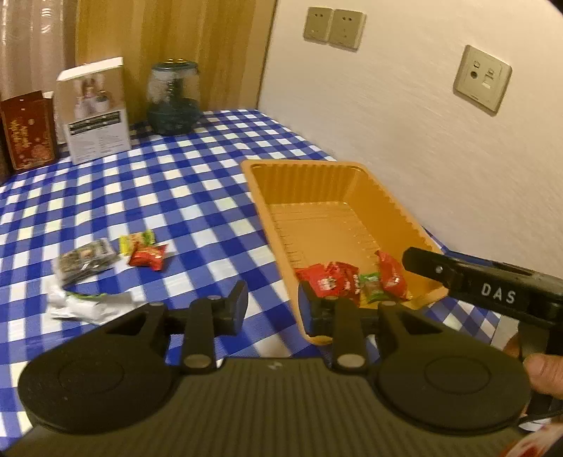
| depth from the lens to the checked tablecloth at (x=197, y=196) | 15.5 inches. |
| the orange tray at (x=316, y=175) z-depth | 15.9 inches. |
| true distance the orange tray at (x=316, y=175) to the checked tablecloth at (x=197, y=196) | 7.4 inches. |
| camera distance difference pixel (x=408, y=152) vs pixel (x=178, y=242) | 3.9 inches. |
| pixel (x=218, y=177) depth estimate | 17.4 inches. |
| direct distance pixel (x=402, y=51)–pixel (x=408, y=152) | 7.5 inches. |
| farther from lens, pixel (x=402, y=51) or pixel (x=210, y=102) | Pixel (x=210, y=102). |
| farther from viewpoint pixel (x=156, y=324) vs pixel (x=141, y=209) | Pixel (x=141, y=209). |
